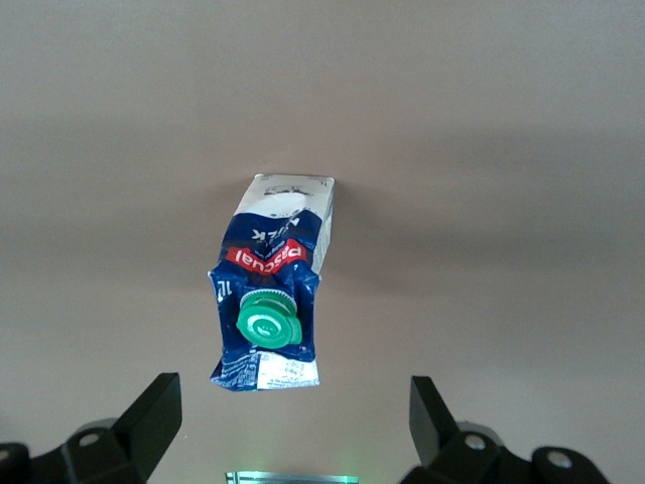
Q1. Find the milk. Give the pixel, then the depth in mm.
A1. (270,304), 199 millimeters

